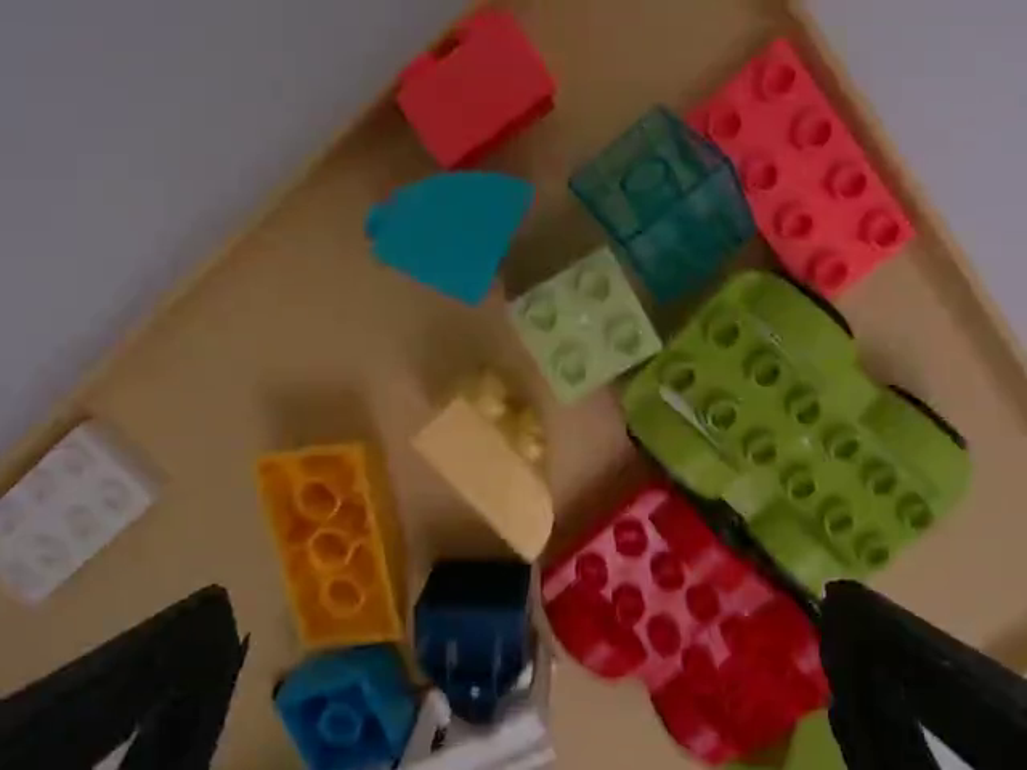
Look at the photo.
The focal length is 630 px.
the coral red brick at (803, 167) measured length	65 mm
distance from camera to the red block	148 mm
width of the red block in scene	34 mm
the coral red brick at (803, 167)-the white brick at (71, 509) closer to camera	the coral red brick
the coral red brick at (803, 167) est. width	32 mm
